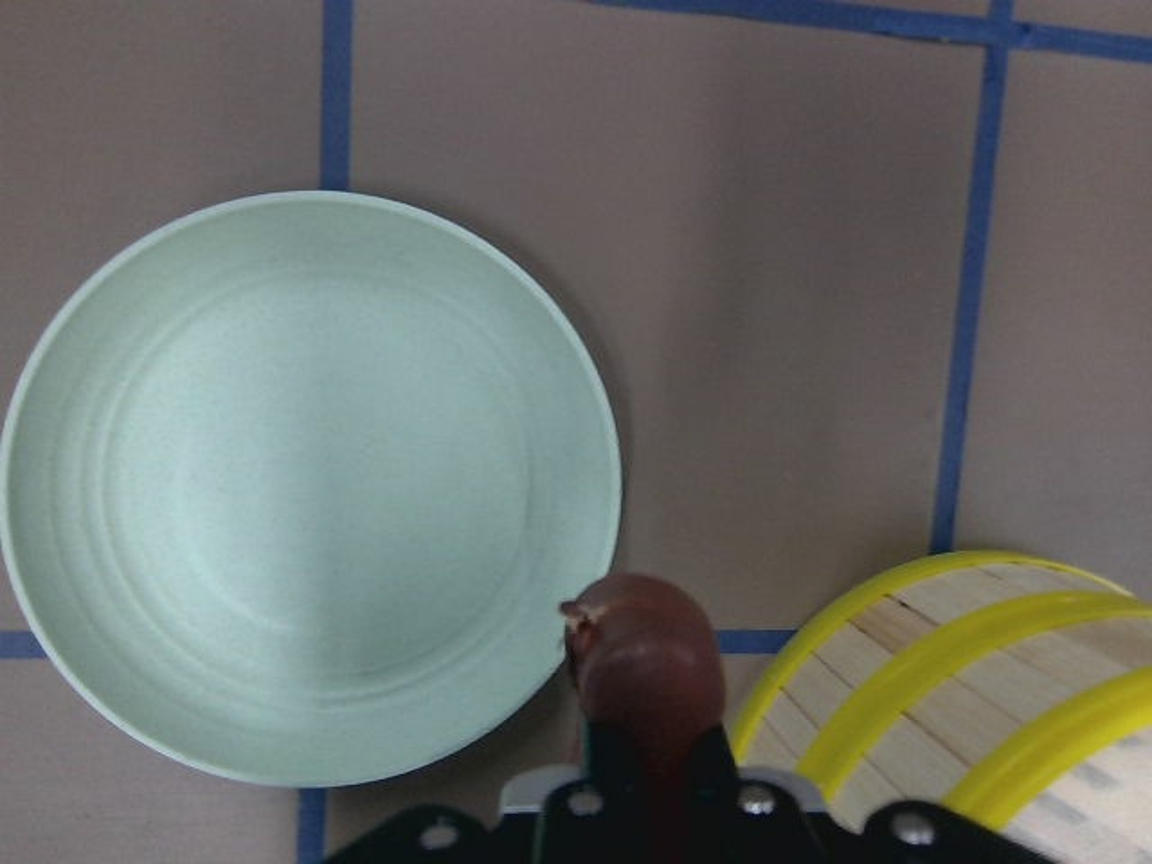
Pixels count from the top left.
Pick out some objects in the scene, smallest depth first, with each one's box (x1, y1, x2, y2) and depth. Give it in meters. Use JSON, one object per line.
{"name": "yellow rimmed wooden basket", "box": [733, 551, 1152, 864], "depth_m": 0.233}
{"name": "light green plate", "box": [0, 193, 621, 787], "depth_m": 0.296}

